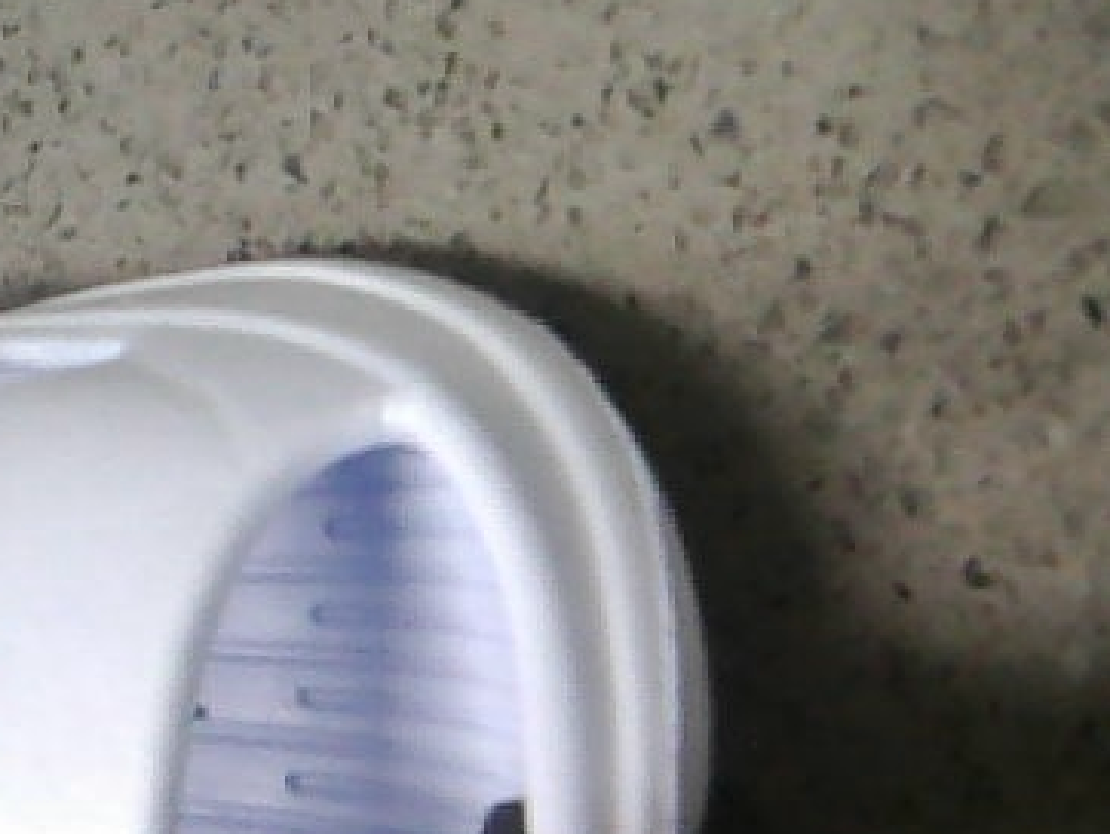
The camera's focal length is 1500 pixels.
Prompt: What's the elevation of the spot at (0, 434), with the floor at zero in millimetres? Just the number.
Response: 38

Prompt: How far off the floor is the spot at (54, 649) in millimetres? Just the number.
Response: 43

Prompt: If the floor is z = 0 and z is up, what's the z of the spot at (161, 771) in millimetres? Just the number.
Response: 41

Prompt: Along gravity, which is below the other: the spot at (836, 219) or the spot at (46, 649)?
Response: spot at (836, 219)

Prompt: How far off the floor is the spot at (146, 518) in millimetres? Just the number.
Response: 37

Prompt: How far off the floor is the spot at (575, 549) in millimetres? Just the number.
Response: 29

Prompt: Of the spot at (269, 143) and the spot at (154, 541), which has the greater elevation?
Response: spot at (154, 541)

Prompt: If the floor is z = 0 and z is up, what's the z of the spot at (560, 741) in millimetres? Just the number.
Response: 37

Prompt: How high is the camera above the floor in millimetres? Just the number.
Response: 117

